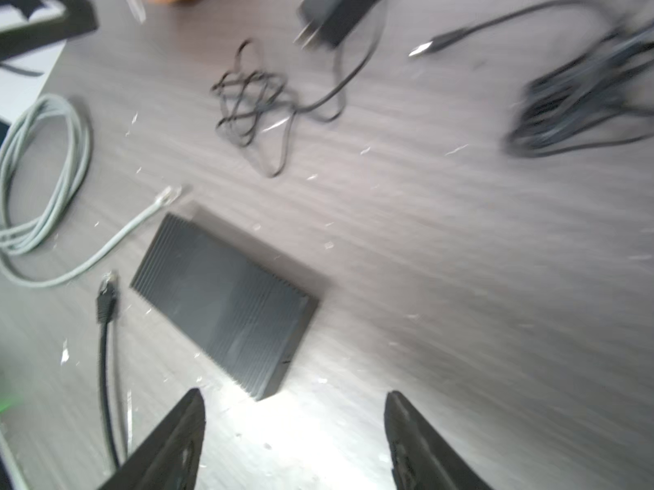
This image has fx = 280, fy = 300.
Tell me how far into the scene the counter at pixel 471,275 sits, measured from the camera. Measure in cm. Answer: 17.1 cm
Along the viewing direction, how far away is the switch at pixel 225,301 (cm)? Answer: 18.0 cm
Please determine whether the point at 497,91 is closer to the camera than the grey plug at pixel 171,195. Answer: Yes
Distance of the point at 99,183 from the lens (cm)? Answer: 28.5 cm
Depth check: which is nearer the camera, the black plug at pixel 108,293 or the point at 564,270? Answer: The point at 564,270
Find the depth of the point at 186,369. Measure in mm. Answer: 205 mm
